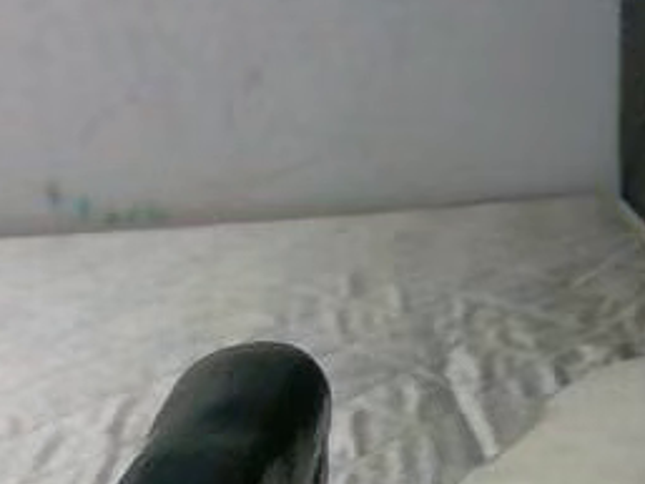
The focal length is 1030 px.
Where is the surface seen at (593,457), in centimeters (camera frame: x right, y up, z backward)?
(15.0, -12.0, -54.9)

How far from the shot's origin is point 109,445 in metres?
0.966

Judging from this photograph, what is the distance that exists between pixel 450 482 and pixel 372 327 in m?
0.349

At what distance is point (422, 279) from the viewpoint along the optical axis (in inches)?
51.03

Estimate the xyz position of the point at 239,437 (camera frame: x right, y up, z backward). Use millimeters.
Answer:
(-7, -16, -83)

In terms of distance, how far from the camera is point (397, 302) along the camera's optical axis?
1233 millimetres

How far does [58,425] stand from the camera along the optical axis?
3.332 ft

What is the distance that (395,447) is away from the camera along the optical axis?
35.80 inches

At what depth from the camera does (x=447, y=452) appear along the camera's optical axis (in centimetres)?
89.5

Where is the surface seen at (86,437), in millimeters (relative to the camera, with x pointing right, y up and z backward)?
(-218, -185, -987)

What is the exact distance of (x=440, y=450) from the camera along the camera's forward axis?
2.956 feet

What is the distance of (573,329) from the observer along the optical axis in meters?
1.112

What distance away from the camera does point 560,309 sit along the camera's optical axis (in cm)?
116.7
